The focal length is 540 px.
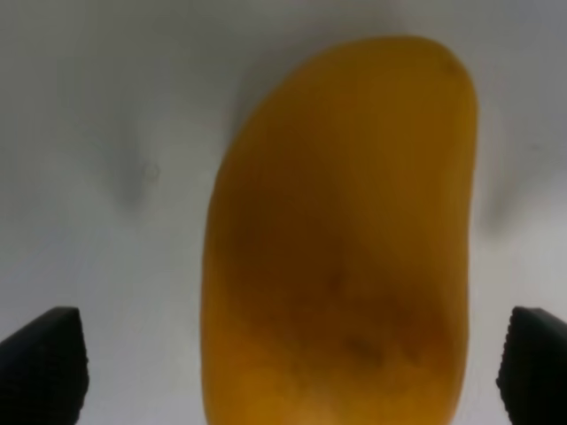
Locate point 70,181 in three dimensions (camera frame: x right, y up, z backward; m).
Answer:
(-0.063, 0.009, -0.159)

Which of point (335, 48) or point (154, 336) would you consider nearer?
point (335, 48)

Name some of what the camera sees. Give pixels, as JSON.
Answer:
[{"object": "orange mango", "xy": [337, 240]}]

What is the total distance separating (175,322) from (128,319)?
0.049ft

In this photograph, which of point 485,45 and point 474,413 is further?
point 474,413

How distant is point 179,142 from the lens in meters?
0.16

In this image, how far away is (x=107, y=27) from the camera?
0.15 m

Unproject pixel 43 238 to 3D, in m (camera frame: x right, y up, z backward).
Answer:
(-0.072, -0.008, -0.163)

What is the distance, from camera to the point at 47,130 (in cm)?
15.5

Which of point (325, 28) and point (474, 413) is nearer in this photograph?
point (325, 28)

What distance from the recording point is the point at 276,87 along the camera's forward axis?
14.5 centimetres

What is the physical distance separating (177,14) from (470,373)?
0.463 ft

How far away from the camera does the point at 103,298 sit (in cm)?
16.8

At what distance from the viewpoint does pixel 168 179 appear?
159 mm

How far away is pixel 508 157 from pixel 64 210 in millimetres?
131

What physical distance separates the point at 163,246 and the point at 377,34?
87mm

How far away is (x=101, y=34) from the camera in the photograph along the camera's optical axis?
14.9 centimetres

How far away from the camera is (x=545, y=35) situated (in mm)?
149
